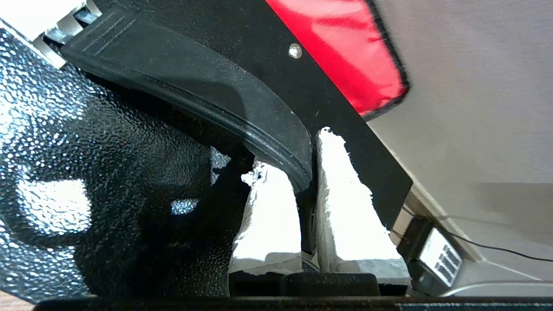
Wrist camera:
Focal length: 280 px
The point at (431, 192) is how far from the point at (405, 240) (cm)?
17.1 centimeters
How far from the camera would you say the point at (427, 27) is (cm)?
27.3 centimeters
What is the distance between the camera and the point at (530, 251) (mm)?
506 millimeters
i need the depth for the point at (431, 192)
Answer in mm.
534 millimeters
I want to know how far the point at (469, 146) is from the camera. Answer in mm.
375 millimeters
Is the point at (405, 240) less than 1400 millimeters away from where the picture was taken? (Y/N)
Y
